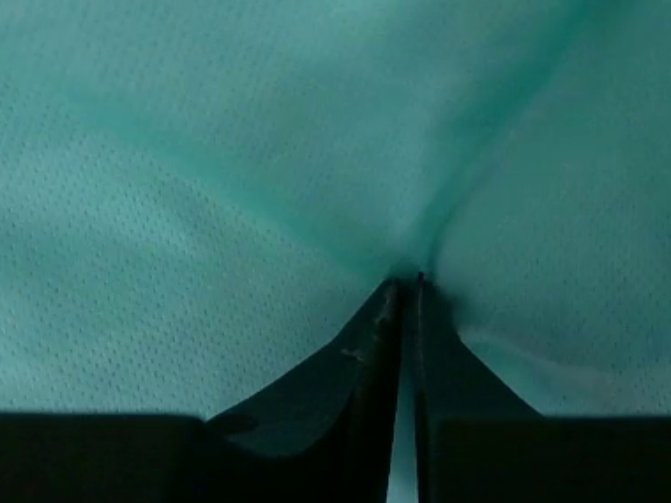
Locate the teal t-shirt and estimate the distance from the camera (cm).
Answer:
(205,59), 14.4 cm

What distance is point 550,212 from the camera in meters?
0.143

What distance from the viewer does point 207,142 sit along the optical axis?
0.150 meters

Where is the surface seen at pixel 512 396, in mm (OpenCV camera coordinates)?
(22, 18, 87)

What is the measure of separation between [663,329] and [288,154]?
87mm

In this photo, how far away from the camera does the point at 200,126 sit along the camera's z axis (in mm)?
148

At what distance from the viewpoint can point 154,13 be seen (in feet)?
0.467

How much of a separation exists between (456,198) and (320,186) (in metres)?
0.030

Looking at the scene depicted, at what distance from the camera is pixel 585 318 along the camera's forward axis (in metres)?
0.142

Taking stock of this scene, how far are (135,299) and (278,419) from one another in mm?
87

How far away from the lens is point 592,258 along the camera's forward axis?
0.140 meters

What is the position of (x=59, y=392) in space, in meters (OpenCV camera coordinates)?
(-0.060, 0.031, 0.164)

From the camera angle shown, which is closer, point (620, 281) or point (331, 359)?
point (331, 359)

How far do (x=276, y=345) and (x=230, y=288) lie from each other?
16 millimetres

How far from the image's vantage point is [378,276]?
0.157 meters

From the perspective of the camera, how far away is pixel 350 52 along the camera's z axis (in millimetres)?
141

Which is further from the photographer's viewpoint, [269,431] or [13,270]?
[13,270]
